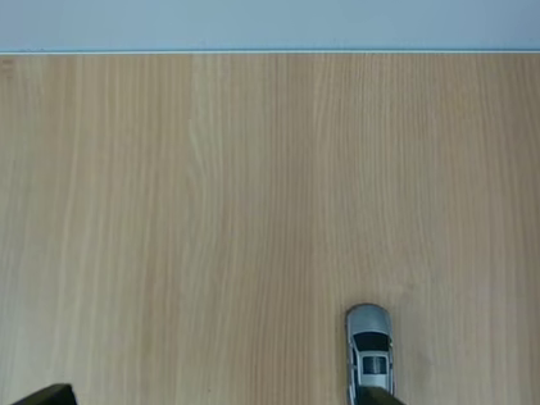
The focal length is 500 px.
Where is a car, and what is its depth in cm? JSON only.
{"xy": [370, 363], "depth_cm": 27.9}
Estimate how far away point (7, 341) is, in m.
0.310
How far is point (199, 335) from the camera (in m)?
0.307
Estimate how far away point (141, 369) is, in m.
0.305
